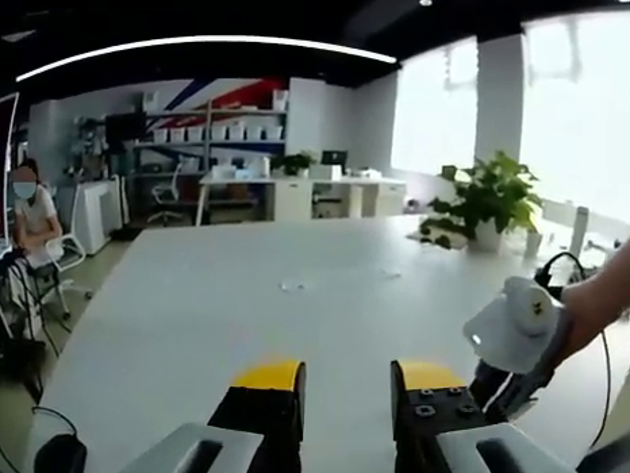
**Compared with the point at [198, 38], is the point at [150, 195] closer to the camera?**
no

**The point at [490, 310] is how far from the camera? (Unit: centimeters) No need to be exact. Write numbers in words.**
nineteen centimetres

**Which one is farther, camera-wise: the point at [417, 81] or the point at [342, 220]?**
the point at [417, 81]

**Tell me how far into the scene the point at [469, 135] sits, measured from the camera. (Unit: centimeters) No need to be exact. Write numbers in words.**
two hundred seventy-nine centimetres

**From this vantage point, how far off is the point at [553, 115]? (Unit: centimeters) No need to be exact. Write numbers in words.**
one hundred sixty-eight centimetres

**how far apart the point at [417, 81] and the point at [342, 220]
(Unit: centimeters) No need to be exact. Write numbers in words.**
three hundred forty-eight centimetres

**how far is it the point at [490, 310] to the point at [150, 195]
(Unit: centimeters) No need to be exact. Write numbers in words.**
five hundred seventy centimetres

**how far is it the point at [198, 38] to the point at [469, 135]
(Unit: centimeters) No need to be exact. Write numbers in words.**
three hundred seventy-three centimetres

